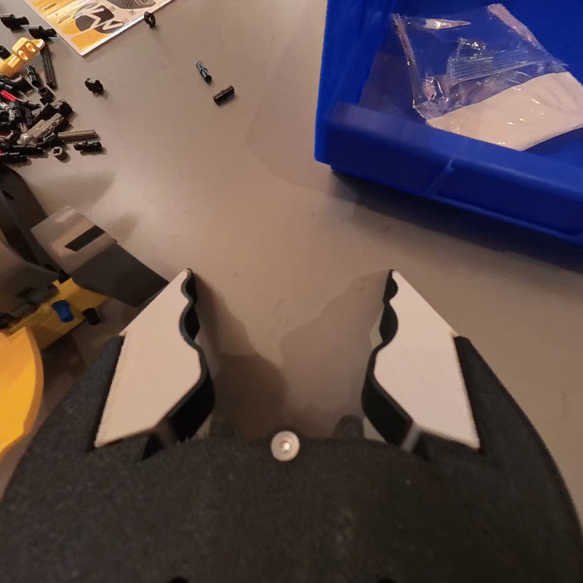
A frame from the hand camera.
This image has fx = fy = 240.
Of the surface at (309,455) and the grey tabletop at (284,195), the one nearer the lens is the surface at (309,455).
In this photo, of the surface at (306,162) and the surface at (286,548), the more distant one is the surface at (306,162).
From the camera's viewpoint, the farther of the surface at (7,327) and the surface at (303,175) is the surface at (303,175).
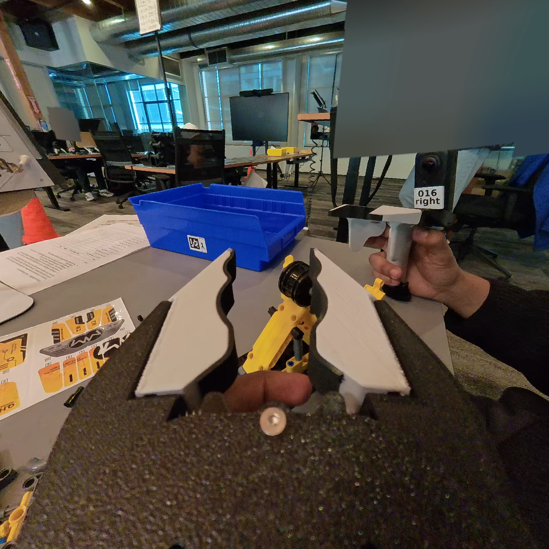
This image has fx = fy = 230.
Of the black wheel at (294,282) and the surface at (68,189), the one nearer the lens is the black wheel at (294,282).
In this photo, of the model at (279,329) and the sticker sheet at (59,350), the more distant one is the sticker sheet.
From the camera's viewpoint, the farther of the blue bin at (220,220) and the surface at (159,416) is the blue bin at (220,220).
